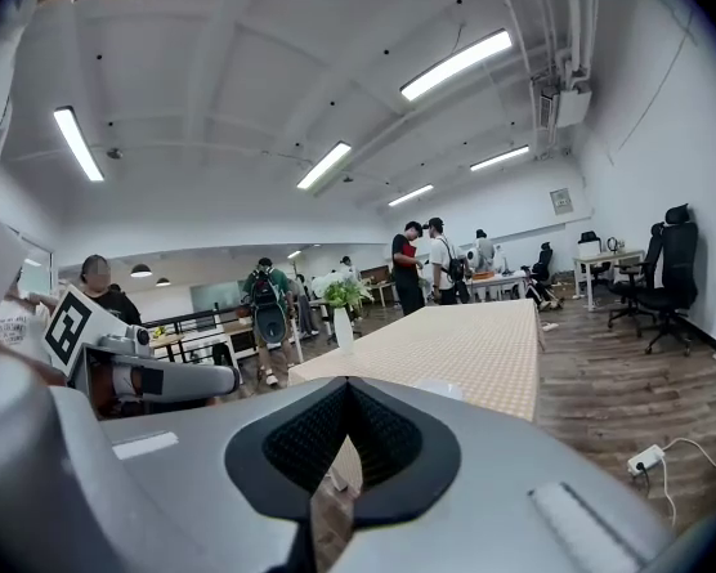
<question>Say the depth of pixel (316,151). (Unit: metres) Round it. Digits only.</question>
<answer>3.15</answer>
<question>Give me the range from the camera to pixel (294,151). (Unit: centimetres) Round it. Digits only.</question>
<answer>303</answer>
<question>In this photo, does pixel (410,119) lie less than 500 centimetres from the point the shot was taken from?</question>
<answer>Yep</answer>
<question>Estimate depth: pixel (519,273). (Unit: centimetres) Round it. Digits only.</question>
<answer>212</answer>
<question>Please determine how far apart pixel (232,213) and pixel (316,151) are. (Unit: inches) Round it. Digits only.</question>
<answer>78</answer>
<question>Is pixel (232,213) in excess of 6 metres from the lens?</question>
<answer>Nope</answer>
